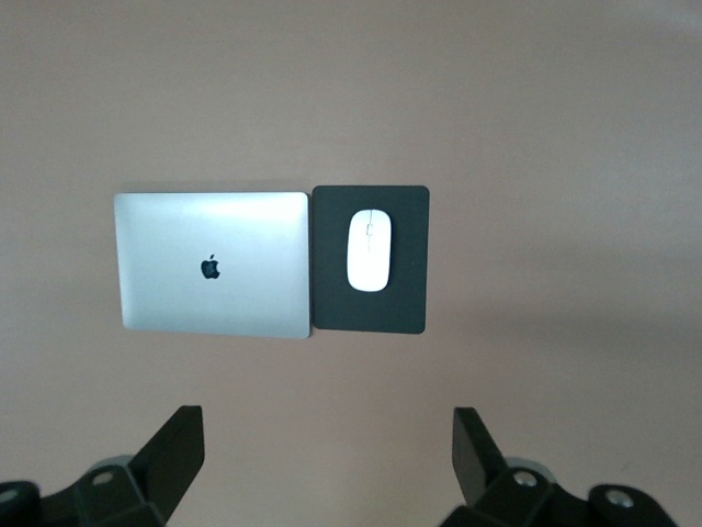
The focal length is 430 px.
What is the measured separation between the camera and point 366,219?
1.934ft

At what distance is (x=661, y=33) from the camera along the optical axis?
1.697 ft

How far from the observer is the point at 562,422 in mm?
594

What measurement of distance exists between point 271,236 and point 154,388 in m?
0.322

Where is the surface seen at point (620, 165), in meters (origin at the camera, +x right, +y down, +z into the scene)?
(0.341, -0.132, 0.541)

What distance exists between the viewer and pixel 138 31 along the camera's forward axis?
61.1cm

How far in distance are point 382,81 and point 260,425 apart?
53.7 centimetres

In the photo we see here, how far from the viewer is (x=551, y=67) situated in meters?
0.540

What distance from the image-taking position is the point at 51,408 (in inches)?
28.19

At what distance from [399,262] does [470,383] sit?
0.200 metres

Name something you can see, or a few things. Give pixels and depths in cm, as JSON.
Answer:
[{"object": "mouse", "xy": [369, 250], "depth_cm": 59.4}]

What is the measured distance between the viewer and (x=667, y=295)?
1.816 ft

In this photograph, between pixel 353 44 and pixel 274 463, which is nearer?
pixel 353 44

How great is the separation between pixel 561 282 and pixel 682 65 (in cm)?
30.0

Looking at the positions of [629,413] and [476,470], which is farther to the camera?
[629,413]

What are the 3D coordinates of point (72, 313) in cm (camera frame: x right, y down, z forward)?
(-45.8, 7.4, 68.6)

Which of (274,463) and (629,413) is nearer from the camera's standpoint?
(629,413)

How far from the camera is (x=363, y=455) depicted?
2.111ft
